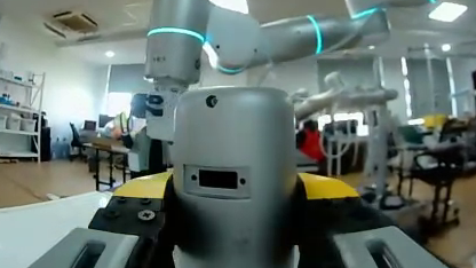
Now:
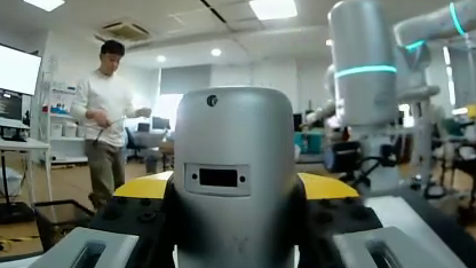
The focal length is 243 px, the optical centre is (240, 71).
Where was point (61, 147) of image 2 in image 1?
[4, 140]
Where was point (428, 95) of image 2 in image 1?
[385, 100]
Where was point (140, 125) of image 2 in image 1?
[86, 123]
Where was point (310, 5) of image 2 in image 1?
[263, 4]
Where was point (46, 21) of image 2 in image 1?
out of view
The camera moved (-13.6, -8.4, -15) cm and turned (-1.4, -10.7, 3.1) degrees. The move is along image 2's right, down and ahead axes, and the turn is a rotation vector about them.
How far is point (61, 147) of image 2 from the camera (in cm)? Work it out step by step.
In image 1: (4, 140)
Lens distortion: too large to triangulate
Estimated depth ≈ 365.6 cm
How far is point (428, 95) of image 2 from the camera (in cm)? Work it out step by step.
In image 1: (385, 100)
Lens distortion: too large to triangulate
Estimated depth ≈ 153.8 cm
